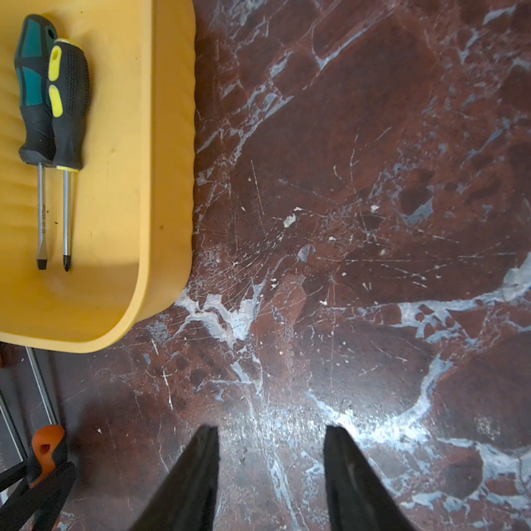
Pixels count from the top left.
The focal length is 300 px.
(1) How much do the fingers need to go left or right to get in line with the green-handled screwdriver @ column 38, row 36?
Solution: left: 6.6 in
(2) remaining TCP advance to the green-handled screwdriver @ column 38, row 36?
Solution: about 7.8 in
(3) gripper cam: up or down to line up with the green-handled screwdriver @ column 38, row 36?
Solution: up
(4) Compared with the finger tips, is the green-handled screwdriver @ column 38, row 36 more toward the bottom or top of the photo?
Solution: top
